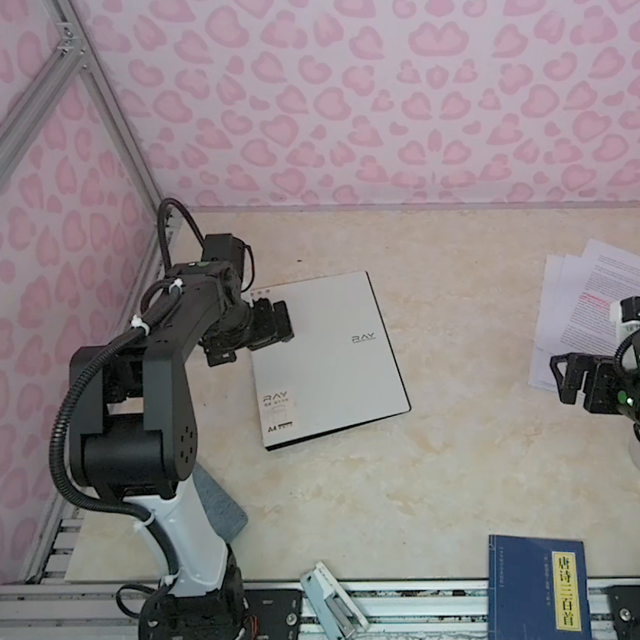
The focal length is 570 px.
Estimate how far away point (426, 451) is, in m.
0.90
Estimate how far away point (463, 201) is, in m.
1.26
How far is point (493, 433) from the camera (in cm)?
91.8
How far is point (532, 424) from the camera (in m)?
0.93
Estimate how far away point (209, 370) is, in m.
0.98
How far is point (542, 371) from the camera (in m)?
0.98
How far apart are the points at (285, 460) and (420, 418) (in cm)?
21.8
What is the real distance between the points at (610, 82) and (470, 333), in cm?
52.3
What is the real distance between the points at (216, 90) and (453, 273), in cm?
55.7
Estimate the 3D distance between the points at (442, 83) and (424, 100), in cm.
4.8
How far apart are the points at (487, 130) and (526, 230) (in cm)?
22.5
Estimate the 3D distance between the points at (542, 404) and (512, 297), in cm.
21.5
